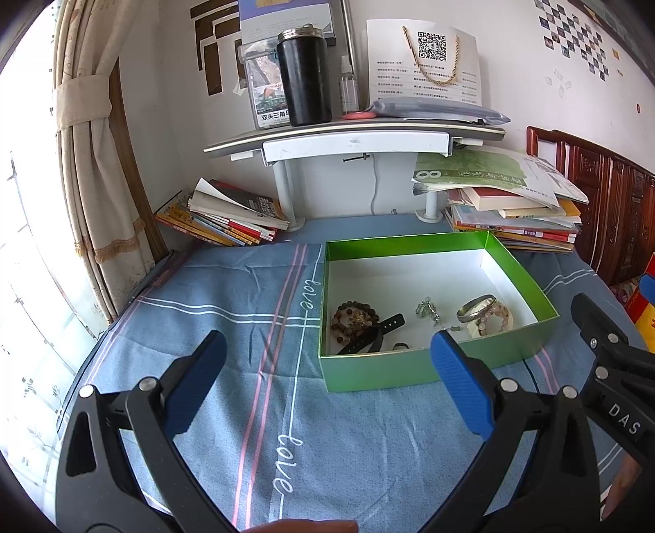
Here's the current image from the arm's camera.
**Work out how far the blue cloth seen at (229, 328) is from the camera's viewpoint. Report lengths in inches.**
~13.6 inches

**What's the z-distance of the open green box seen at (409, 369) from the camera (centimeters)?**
~21.9 centimeters

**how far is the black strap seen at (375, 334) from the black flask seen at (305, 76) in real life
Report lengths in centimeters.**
~36.0 centimeters

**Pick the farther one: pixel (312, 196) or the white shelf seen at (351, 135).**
pixel (312, 196)

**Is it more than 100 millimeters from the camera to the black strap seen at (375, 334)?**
yes

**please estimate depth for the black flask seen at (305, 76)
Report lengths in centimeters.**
~28.4 centimeters

